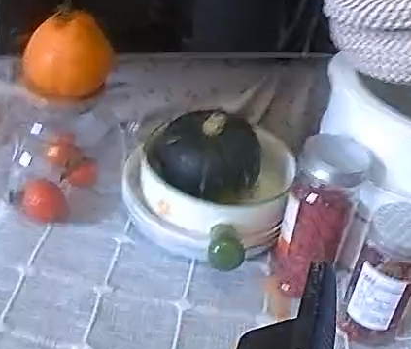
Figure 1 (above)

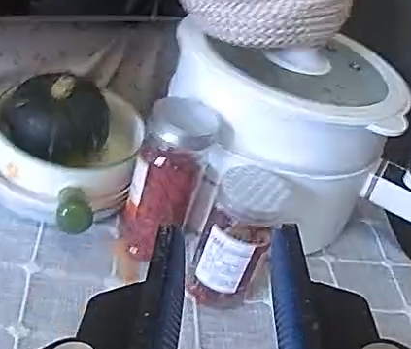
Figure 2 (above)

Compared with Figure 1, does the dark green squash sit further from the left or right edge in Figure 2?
right
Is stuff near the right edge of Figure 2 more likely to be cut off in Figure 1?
yes
